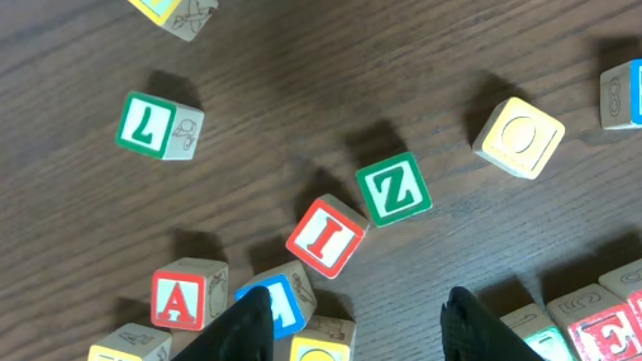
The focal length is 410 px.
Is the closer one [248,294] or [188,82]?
[248,294]

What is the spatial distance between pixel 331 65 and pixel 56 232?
19.9cm

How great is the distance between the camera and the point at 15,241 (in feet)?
0.901

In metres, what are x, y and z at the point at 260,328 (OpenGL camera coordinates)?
(-0.013, -0.031, -0.089)

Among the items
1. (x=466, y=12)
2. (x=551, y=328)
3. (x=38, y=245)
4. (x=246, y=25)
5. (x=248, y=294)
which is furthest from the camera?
(x=38, y=245)

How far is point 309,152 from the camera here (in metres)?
0.235

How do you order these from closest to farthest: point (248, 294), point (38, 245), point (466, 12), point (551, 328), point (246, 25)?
point (248, 294)
point (551, 328)
point (466, 12)
point (246, 25)
point (38, 245)

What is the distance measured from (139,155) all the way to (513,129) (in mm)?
211

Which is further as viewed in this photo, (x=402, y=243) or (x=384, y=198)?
(x=402, y=243)

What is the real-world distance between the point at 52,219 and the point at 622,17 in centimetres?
35.0

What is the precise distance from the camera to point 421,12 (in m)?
0.219

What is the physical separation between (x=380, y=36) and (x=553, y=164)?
0.117 m

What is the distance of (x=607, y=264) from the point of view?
20.8 cm

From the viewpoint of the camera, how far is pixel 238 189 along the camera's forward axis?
0.803 ft

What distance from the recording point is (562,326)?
0.192 meters

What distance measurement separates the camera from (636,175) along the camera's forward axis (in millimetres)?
202

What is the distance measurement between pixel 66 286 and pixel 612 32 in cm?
34.9

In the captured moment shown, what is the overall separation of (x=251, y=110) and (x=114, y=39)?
0.097 m

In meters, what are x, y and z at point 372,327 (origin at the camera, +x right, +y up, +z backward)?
(0.030, -0.083, -0.234)

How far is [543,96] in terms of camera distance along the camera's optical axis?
0.209 metres

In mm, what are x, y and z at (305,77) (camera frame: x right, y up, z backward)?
(-8, 58, -234)

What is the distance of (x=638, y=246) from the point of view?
204 millimetres

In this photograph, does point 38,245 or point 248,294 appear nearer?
point 248,294
